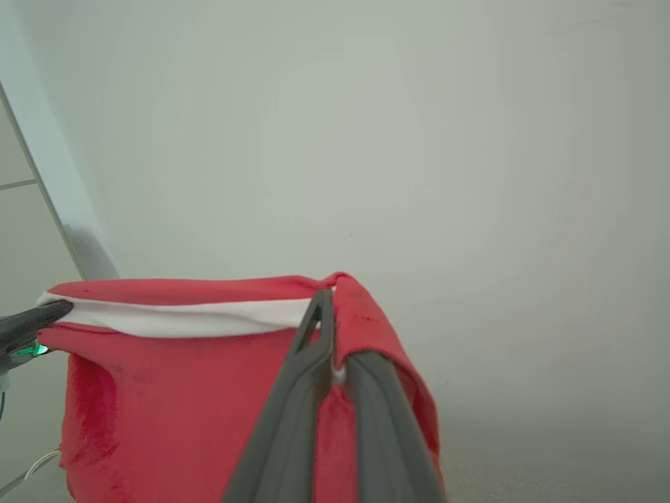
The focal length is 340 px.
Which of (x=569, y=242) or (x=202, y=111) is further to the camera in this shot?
(x=202, y=111)

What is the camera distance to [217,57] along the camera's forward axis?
65.7 cm

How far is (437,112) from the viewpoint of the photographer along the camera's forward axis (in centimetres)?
51.8

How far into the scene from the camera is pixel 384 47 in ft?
1.709

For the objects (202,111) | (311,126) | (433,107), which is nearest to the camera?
(433,107)

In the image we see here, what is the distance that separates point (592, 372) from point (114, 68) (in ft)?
3.794

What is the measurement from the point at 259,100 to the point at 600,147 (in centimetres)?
55.7

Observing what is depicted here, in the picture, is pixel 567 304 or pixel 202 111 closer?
pixel 567 304

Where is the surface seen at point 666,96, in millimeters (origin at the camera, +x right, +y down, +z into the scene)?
(387, -181, 374)

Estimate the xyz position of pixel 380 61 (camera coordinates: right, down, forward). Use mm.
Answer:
(71, -297, 531)

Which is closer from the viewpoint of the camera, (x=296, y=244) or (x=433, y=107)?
(x=433, y=107)

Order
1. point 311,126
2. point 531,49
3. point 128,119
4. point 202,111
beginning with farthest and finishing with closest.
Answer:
point 128,119
point 202,111
point 311,126
point 531,49

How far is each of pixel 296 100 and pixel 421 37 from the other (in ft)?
0.775

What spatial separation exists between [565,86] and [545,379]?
47.0 centimetres

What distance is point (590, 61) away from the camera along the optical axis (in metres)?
0.401

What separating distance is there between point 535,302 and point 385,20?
0.497 m

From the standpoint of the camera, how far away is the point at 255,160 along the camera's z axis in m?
0.705

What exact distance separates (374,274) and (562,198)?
1.138 ft

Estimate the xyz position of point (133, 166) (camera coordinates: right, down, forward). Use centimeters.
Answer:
(-50.8, -21.4, 86.9)

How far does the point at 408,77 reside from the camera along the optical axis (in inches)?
20.50

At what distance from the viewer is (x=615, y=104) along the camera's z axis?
0.403m

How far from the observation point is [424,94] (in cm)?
51.9

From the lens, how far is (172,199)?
80.2 cm
